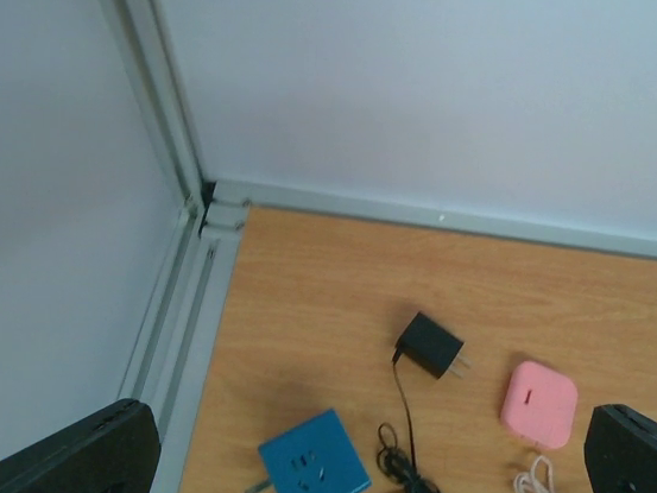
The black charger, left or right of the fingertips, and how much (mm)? 48 mm right
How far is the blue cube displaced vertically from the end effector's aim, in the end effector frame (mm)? 186 mm down
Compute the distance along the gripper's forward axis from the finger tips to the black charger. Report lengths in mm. 256 mm
